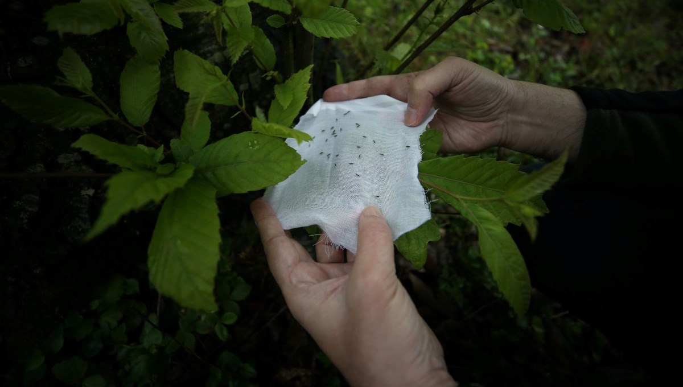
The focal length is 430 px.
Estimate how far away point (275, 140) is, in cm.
30.4
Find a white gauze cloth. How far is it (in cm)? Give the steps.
Position in the image: (354, 169)
Opposite edges: (283, 223), (434, 110)
Apparent size = sqrt((434 - 283)**2 + (223 - 110)**2) = 189 px
True size ~ 17.0 cm
Distance from the camera = focal length * true size / apparent size = 430 * 17.0 / 189 = 38.7 cm
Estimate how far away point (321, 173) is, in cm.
39.0
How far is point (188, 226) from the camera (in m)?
0.267
